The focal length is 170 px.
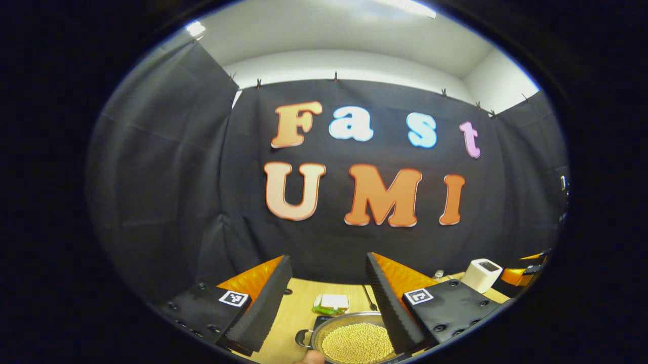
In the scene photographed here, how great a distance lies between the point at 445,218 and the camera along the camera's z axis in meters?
0.49
